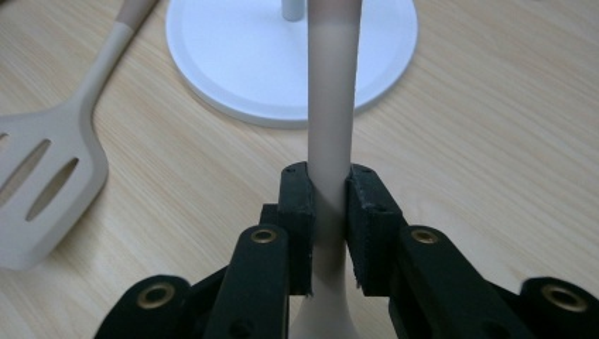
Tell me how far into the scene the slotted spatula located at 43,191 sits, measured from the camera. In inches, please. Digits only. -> 7.2
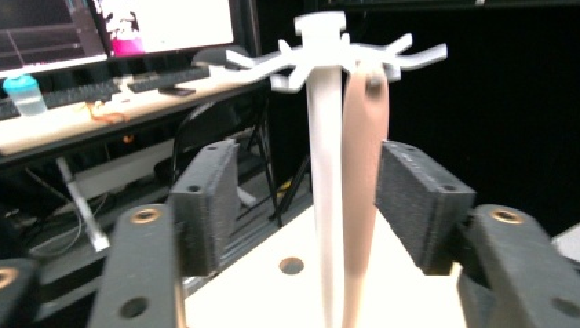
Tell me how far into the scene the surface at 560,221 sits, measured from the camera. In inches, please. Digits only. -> 41.4
